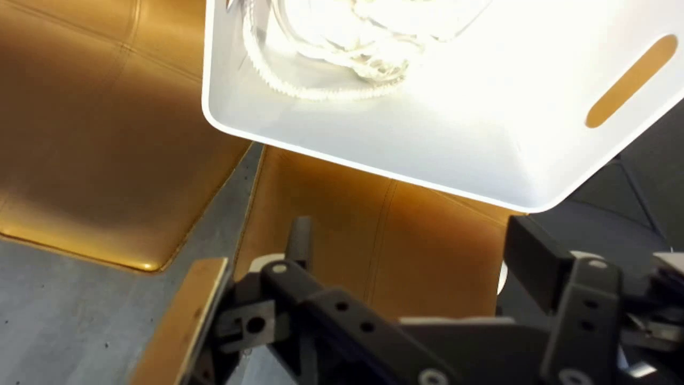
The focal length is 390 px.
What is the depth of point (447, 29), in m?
0.45
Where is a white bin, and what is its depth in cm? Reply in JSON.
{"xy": [481, 135], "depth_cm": 48.3}
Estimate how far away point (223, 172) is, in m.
0.47
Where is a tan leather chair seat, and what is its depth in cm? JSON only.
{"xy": [409, 239], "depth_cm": 55.9}
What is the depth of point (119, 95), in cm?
48.6
